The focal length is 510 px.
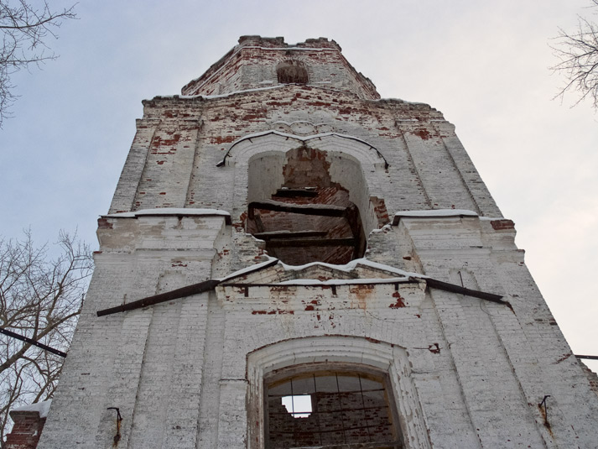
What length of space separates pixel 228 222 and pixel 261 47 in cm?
742

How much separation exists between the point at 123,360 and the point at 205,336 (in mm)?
797

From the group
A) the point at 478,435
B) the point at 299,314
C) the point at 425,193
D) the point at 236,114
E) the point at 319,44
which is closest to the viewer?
the point at 478,435

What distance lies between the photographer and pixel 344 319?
534cm

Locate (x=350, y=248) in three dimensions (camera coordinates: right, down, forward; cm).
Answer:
(90, 43, 896)

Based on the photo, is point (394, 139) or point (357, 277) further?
point (394, 139)

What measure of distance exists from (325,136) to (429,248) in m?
3.03

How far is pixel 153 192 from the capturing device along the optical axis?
23.5 ft

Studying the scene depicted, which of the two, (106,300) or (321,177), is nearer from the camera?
(106,300)

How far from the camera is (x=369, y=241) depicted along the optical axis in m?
6.47

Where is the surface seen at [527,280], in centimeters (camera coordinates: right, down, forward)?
(265, 65, 598)

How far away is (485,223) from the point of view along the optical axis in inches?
263

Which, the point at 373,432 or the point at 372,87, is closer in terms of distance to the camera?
the point at 373,432

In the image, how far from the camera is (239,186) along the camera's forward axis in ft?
24.1

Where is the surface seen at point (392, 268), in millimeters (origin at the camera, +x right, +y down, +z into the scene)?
(1079, 505, 5938)

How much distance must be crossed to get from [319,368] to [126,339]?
1937mm

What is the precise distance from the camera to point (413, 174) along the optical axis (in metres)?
7.91

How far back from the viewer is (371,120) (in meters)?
9.32

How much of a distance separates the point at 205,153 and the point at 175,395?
4.41 metres

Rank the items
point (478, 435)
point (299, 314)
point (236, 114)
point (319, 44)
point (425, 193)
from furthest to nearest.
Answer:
point (319, 44) > point (236, 114) > point (425, 193) > point (299, 314) > point (478, 435)

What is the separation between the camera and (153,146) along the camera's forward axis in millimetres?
8118

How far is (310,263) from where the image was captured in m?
6.11

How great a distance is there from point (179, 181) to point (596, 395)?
5666mm
